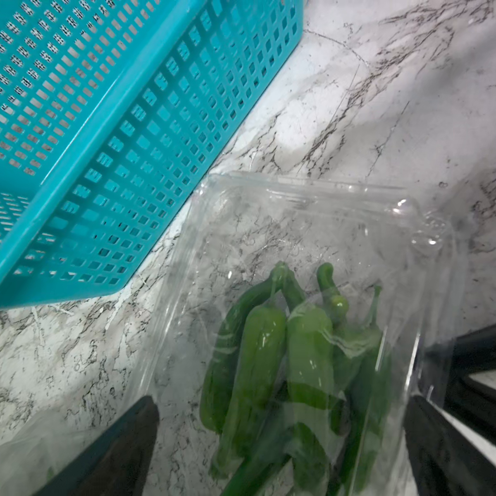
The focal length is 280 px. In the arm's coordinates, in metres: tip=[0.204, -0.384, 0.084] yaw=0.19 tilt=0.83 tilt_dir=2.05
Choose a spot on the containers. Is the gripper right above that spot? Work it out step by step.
Containers: pixel (298, 215)
Spot straight below the gripper: (310, 383)
Offset right in the image ≈ -0.002 m
Offset up in the image ≈ 0.099 m
Image right, in the arm's axes = (cos(yaw), sin(yaw)) = (cos(0.19), sin(0.19)) = (0.982, 0.189)
Image up, in the arm's axes = (-sin(yaw), cos(yaw)) = (-0.189, 0.982)
Move = offset right * image right + offset up * image up = -0.002 * (0.982, 0.189) + 0.099 * (-0.189, 0.982) = (-0.021, 0.097) m
New position = tip + move = (0.204, -0.384) + (-0.021, 0.097) = (0.183, -0.287) m
Distance to move = sqrt((-0.021)^2 + 0.097^2) = 0.099 m
Lined up (within 0.02 m)? 0.099 >= 0.02, so no
